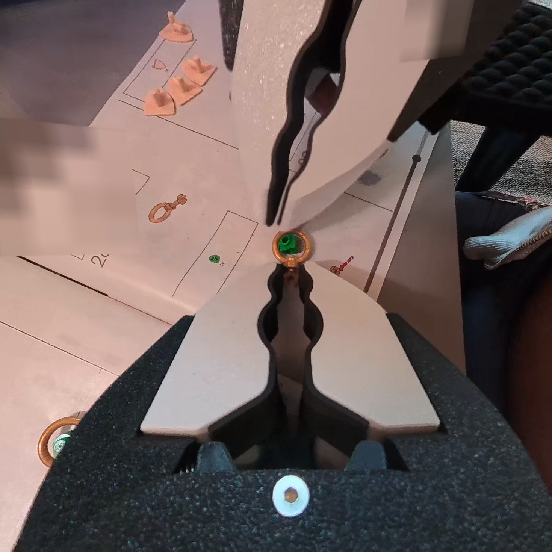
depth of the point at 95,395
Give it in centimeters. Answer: The point at 95,395 sits 13.1 centimetres from the camera.
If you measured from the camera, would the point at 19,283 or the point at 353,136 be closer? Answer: Of the point at 19,283 and the point at 353,136, the shallower in depth is the point at 353,136.
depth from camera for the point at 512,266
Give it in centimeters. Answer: The point at 512,266 appears at a camera distance of 19.7 centimetres.
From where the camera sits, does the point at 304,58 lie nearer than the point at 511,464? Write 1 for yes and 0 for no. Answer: 0
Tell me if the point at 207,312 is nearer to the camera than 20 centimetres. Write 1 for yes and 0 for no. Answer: 1
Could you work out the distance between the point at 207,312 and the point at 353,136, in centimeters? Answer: Going straight from the point at 207,312 to the point at 353,136 covers 7.8 centimetres.
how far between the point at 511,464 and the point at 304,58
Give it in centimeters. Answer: The estimated distance from the point at 304,58 to the point at 511,464 is 12.3 centimetres.
